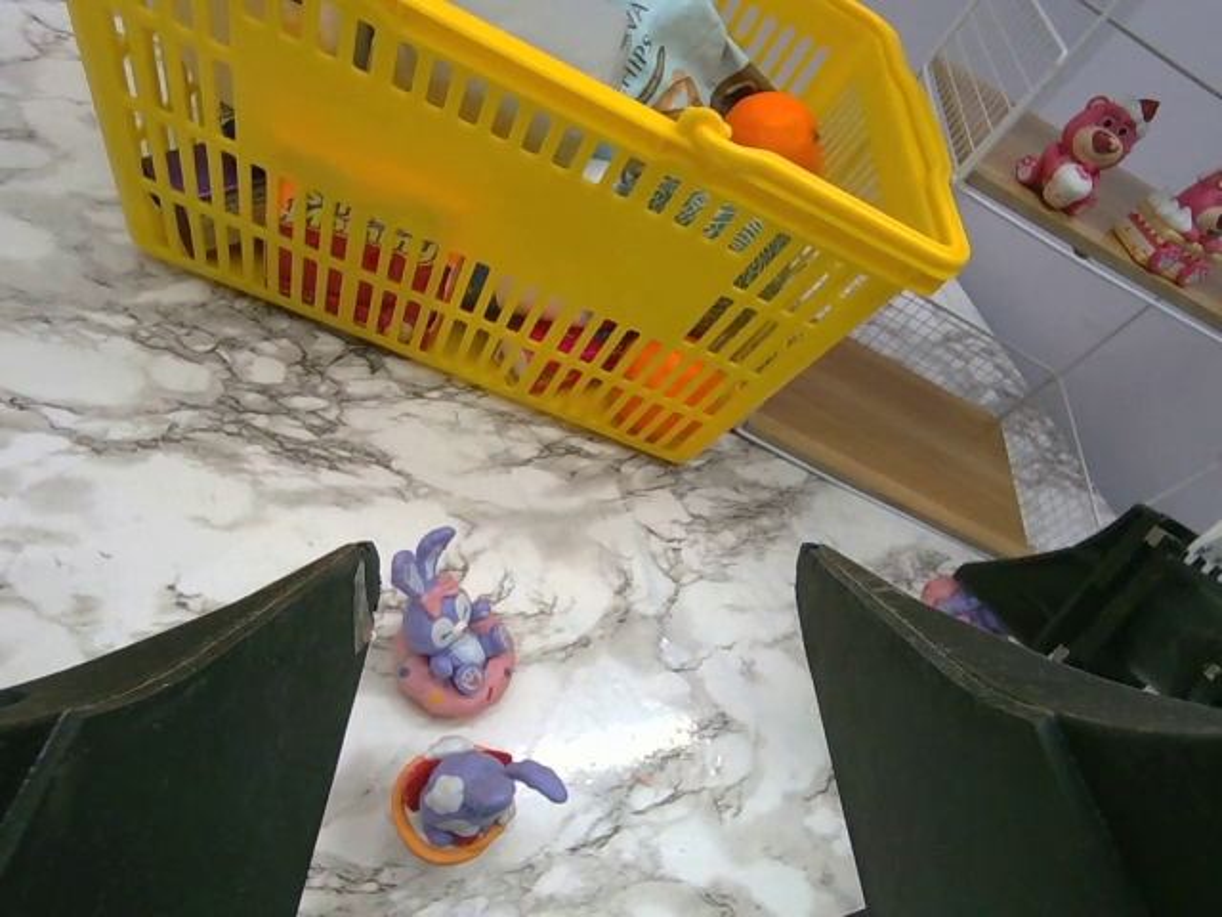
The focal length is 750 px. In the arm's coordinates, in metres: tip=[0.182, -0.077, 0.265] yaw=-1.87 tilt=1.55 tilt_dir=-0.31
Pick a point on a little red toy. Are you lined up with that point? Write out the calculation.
Little red toy: at (1100, 134)
Going straight down, the gripper lands at: (386, 816)
Error right in the image ≈ 0.284 m
Error up in the image ≈ 0.321 m
Image right, in the arm's axes = (cos(yaw), sin(yaw)) = (cos(-1.87), sin(-1.87)) = (-0.295, -0.956)
Image up, in the arm's axes = (-sin(yaw), cos(yaw)) = (0.956, -0.295)
Move = error right × image right + error up × image up = 0.284 × (-0.295, -0.956) + 0.321 × (0.956, -0.295) = (0.223, -0.366) m
Goal = tip + move = (0.182, -0.077) + (0.223, -0.366) = (0.405, -0.443) m
Distance to move = √(0.223² + (-0.366)²) = 0.429 m
Lined up (within 0.02 m)? 0.429 ≥ 0.02, so no
